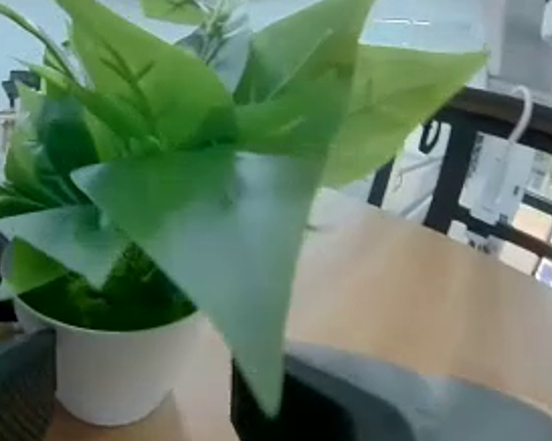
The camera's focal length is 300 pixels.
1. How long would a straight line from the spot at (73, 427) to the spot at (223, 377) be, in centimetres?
about 10.9 centimetres
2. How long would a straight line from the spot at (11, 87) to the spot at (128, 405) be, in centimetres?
about 407.9 centimetres
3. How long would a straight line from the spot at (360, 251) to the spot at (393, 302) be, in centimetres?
about 11.5 centimetres
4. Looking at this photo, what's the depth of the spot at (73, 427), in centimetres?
about 13.6 centimetres
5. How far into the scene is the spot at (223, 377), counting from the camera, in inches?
about 8.5 inches
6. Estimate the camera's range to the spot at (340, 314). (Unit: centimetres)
about 32.3 centimetres
